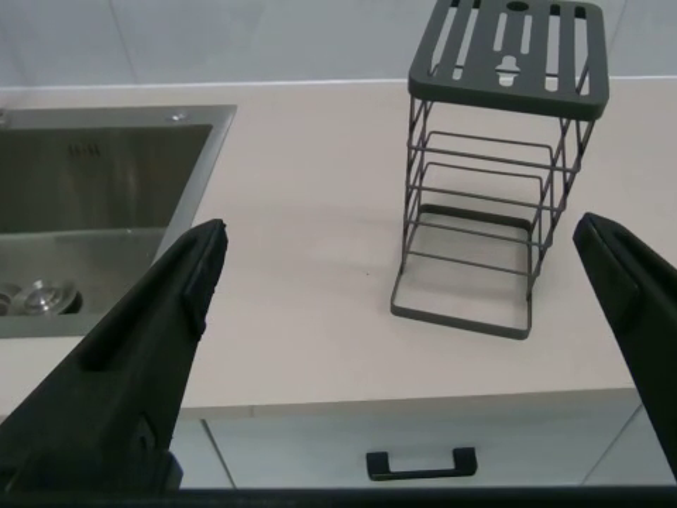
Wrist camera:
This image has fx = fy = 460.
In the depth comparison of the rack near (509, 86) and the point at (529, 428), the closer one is the rack near (509, 86).
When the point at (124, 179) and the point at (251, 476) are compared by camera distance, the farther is the point at (124, 179).
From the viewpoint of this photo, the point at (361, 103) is 67.9 centimeters away.
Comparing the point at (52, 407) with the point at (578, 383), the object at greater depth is the point at (578, 383).
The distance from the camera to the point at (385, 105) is 67.8 centimeters.
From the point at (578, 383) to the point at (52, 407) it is 33.8 centimeters.
